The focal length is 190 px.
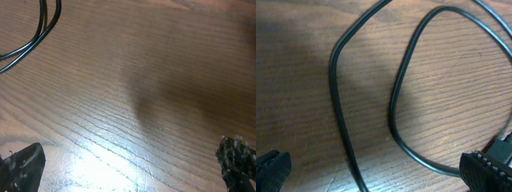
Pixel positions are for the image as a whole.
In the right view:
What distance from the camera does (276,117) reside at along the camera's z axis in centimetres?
10.6

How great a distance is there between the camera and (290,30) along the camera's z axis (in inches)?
4.50

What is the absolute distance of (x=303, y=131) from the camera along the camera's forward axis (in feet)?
0.363

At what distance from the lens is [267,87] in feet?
0.348

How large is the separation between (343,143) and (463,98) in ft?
0.344

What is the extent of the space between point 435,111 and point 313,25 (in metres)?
0.107

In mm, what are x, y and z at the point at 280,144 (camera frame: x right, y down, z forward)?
(-59, 28, 105)

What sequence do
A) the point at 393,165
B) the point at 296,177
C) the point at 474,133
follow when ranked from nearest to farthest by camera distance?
the point at 296,177 < the point at 393,165 < the point at 474,133

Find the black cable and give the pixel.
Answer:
(393, 100)

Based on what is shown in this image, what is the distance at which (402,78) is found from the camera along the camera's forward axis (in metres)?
0.138

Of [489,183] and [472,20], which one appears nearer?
[489,183]

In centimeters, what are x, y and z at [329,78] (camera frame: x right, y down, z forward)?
(-3.5, -1.1, 12.0)

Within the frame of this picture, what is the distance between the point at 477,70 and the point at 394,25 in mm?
86

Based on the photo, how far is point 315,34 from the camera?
0.120 meters

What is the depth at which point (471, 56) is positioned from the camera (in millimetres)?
170

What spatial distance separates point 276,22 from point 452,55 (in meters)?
0.134

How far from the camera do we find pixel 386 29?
14.0 centimetres

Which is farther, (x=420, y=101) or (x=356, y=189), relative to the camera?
(x=420, y=101)
